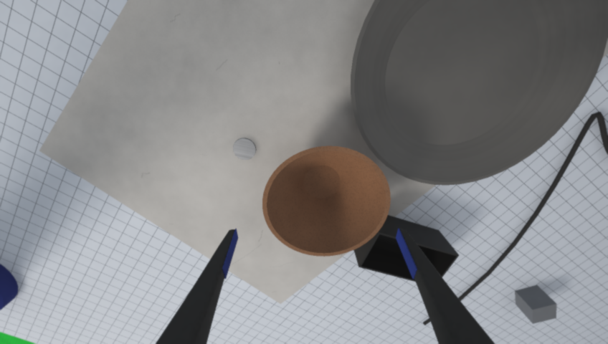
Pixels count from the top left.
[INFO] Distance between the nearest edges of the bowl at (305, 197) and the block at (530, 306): 248 mm
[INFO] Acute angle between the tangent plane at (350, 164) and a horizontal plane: 54°
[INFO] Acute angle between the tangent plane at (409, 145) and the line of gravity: 58°
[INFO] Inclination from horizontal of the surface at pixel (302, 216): 52°
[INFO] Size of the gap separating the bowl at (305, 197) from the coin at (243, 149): 38 mm
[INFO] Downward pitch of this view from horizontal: 66°
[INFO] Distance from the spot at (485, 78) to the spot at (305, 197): 190 mm
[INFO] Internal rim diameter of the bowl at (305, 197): 100 mm
